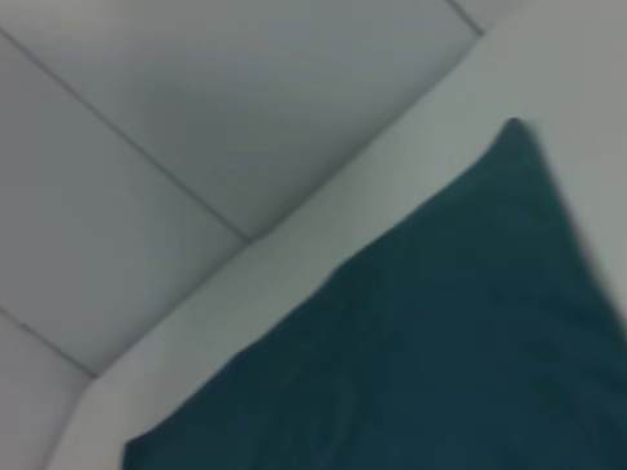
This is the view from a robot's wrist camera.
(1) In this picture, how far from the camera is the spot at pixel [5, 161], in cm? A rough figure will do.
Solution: It's 103cm away.
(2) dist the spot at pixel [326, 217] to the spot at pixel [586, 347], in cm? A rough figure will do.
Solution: Around 50cm, point to point.
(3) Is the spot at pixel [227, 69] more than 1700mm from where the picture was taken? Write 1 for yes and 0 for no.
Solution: 0
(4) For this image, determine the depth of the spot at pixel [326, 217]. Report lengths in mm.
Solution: About 881mm from the camera.
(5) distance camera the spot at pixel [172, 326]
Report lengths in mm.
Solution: Maybe 1089mm.
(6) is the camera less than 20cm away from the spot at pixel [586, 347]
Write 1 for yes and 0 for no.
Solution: 0
